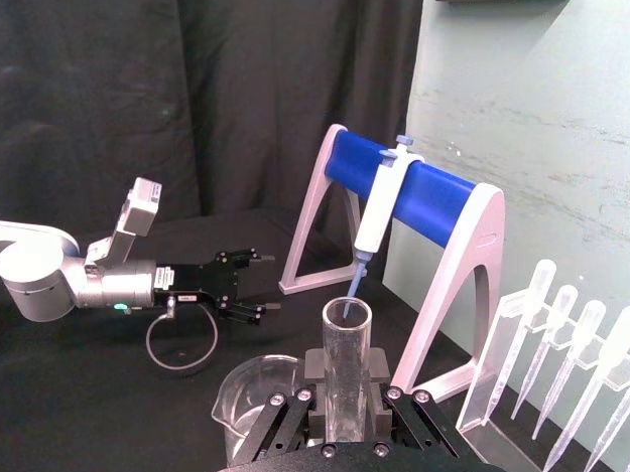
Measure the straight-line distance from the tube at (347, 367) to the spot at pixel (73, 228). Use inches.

33.1 inches.

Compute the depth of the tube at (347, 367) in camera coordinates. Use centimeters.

13.8 centimeters.

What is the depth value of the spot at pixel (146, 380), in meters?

0.480 meters.

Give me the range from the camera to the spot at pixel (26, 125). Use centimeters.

68.8 centimeters.

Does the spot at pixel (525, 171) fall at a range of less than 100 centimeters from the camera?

Yes.

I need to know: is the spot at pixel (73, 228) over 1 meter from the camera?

No.

